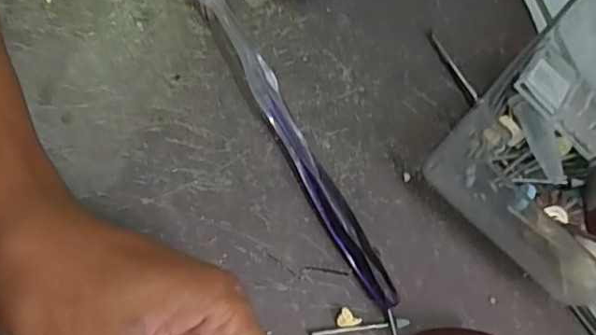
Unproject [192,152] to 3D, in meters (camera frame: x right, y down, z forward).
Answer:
(-0.048, -0.007, 0.256)

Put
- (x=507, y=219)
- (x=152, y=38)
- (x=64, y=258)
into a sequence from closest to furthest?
(x=64, y=258) → (x=507, y=219) → (x=152, y=38)

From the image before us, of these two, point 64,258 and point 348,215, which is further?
point 348,215

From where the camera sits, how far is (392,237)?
0.26m

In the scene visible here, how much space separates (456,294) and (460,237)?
25 mm

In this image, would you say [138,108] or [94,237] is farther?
[138,108]

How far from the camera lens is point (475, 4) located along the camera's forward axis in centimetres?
28.7

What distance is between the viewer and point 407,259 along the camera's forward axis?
255 mm

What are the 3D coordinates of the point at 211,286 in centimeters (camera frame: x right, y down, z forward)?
(-3.1, 4.2, 19.8)

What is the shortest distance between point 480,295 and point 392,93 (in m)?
0.10

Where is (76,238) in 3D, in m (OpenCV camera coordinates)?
(-0.074, 0.024, 0.185)

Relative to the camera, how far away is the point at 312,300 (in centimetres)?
24.6

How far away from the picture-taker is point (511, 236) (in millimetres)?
243

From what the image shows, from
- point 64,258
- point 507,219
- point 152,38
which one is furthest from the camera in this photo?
point 152,38

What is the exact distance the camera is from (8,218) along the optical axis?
0.18 meters

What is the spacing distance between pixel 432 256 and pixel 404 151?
0.160 ft

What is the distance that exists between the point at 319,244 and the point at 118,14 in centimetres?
14.3

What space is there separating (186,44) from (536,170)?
0.17 m

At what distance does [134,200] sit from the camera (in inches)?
9.78

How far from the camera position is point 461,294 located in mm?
253

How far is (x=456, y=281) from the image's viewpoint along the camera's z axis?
0.835 feet

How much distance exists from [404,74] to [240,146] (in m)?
0.09

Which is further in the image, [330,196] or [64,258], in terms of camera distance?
[330,196]
